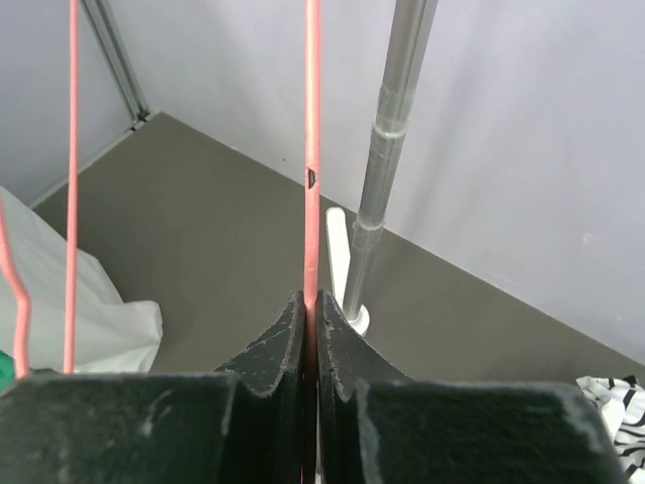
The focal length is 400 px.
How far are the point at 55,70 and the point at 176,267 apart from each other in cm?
37.1

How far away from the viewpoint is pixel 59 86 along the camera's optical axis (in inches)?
24.84

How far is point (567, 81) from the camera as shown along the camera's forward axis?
0.353 metres

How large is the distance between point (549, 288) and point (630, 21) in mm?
354

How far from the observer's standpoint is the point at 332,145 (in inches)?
22.71

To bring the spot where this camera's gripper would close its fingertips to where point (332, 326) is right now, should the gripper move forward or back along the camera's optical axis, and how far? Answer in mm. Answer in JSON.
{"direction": "back", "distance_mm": 44}

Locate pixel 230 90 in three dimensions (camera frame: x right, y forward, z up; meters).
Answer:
(-0.142, 0.608, 0.240)

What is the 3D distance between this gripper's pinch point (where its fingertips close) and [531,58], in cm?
34.1

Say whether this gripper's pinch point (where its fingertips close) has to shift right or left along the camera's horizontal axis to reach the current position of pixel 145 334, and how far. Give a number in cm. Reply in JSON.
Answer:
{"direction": "left", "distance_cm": 21.8}

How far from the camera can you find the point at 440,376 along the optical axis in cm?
53.1

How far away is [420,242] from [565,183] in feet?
0.792

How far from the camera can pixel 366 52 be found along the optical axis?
0.437m

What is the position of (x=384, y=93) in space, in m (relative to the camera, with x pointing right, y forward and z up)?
(0.036, 0.229, 0.088)

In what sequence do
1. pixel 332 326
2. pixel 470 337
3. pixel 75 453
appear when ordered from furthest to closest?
pixel 470 337, pixel 332 326, pixel 75 453

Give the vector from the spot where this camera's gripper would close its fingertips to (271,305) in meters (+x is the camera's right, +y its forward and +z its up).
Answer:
(-0.069, 0.419, -0.065)

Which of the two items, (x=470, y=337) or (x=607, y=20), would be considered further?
(x=470, y=337)

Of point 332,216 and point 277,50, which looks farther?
point 332,216

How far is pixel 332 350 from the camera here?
0.296 feet

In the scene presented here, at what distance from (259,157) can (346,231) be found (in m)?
0.212

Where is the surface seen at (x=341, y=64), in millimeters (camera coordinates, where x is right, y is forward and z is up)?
(22, 465, 215)

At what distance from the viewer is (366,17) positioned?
0.407 m

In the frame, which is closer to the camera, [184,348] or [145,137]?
[184,348]

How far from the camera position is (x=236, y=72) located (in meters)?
0.571

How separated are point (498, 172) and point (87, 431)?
496 millimetres

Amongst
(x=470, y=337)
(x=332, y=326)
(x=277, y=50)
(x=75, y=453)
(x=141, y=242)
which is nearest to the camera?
(x=75, y=453)

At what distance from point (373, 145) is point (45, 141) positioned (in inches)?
25.25

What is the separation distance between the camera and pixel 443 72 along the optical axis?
1.335 feet
